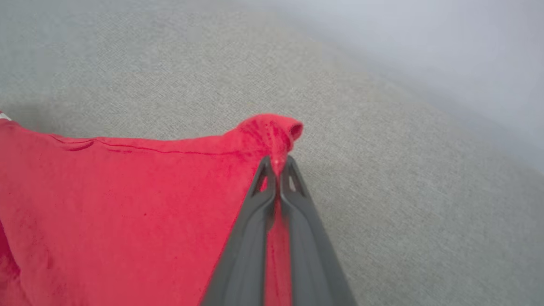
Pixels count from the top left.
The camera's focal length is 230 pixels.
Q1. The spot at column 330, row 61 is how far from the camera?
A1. Approx. 29.6 centimeters

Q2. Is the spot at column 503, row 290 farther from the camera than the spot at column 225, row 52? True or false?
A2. False

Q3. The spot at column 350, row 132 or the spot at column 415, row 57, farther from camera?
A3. The spot at column 415, row 57

